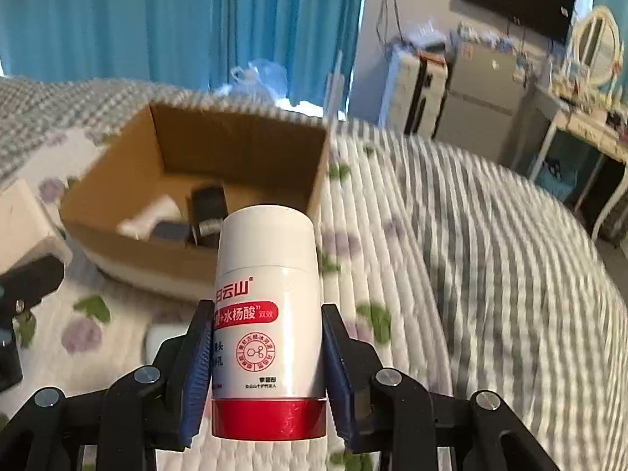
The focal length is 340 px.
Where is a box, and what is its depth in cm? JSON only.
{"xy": [168, 151], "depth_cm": 42.9}
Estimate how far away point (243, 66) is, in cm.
218.8
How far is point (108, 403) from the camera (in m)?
0.062
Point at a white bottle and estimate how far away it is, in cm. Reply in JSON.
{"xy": [266, 324], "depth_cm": 9.5}
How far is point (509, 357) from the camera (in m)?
0.226
